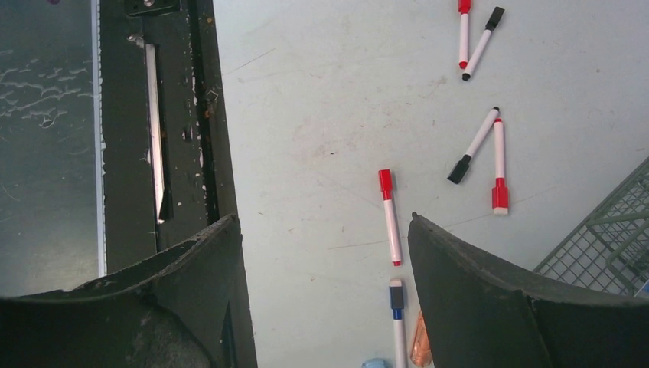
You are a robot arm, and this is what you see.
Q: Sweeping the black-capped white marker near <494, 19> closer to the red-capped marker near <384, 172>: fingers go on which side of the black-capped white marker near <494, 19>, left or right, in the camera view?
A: right
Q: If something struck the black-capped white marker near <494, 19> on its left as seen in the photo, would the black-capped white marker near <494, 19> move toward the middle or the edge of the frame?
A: the edge
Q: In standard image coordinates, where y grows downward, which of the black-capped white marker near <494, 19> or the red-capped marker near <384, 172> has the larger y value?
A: the red-capped marker
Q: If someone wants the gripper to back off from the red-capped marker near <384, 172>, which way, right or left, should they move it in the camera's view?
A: left
